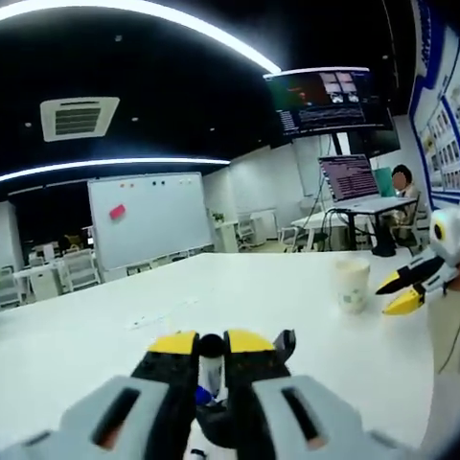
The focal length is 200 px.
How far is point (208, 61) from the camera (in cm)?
173.5
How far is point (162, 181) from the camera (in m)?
1.417
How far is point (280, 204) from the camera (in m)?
5.094
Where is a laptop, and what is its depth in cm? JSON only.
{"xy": [348, 172], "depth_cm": 76.5}
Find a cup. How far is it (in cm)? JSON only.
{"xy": [352, 272], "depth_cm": 28.4}
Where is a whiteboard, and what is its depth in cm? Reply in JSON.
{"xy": [164, 219], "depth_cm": 140.9}
